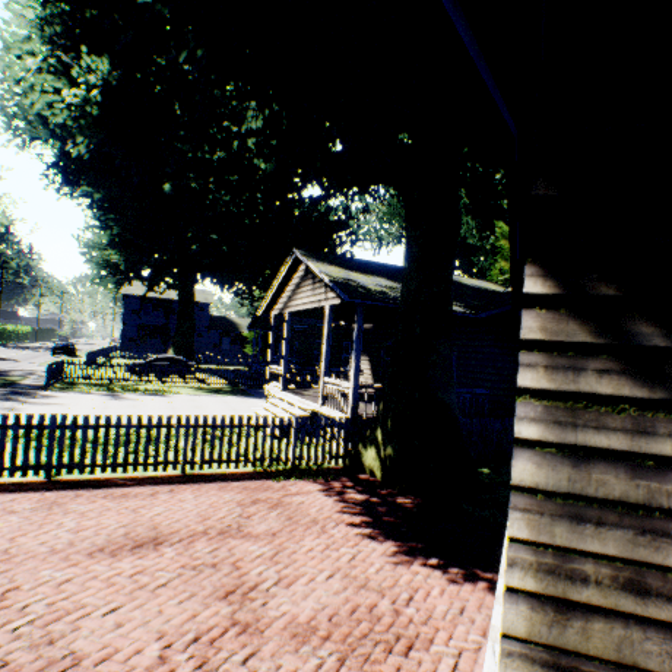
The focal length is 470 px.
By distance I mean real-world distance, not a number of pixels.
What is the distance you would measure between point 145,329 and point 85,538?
58854 mm

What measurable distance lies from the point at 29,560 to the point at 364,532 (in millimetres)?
4623

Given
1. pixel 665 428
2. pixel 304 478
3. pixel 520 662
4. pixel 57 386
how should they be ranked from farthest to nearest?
1. pixel 57 386
2. pixel 304 478
3. pixel 520 662
4. pixel 665 428

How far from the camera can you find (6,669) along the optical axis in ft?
14.3

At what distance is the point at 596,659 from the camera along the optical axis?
1.99 m

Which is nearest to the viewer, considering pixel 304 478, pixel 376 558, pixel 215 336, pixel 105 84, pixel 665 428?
pixel 665 428

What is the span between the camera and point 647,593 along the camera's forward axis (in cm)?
192

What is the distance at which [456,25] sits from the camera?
93.6 inches

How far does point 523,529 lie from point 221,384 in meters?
32.4

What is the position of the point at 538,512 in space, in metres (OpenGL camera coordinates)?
(0.97, -0.84, -2.12)

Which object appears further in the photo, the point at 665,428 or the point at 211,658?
the point at 211,658

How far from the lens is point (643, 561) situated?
194 cm

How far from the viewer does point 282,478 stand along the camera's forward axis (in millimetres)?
10568

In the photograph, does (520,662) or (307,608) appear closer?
(520,662)

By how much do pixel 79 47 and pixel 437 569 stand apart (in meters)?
12.4

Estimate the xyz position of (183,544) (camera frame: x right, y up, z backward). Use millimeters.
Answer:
(-2183, -3052, -7051)

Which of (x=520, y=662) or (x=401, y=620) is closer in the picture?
(x=520, y=662)

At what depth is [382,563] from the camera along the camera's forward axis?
6.64 meters

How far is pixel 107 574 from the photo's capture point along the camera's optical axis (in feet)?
19.9

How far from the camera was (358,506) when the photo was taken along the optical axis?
9063 mm

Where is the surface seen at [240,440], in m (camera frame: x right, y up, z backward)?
(-2.17, -2.46, -11.20)

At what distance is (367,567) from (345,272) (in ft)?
34.8

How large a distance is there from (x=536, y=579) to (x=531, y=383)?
0.92 m
